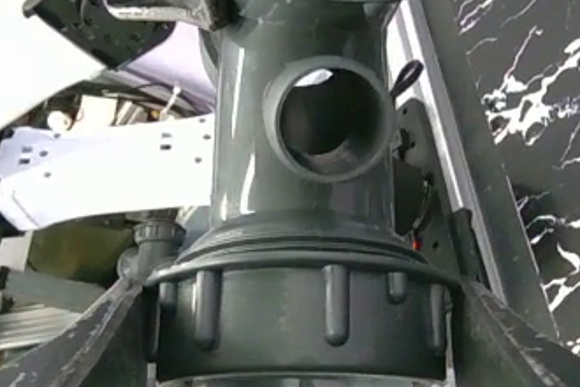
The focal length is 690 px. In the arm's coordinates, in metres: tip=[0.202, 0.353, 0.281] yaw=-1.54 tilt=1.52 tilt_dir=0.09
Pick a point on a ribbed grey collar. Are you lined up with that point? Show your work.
Ribbed grey collar: at (303, 308)
Spot straight below the gripper: (313, 278)
Offset right in the image ≈ 0.014 m
Offset up in the image ≈ -0.017 m
Image right, in the arm's axes = (cos(yaw), sin(yaw)) = (cos(-1.54), sin(-1.54)) = (0.031, -1.000)
Image up, in the arm's axes = (-sin(yaw), cos(yaw)) = (1.000, 0.031)
Move = offset right × image right + offset up × image up = 0.014 × (0.031, -1.000) + (-0.017) × (1.000, 0.031) = (-0.017, -0.015) m
Target = tip + move = (0.202, 0.353) + (-0.017, -0.015) = (0.185, 0.338) m
Distance to move = √((-0.017)² + (-0.015)²) = 0.023 m
Lined up (within 0.02 m)? 0.023 ≥ 0.02, so no
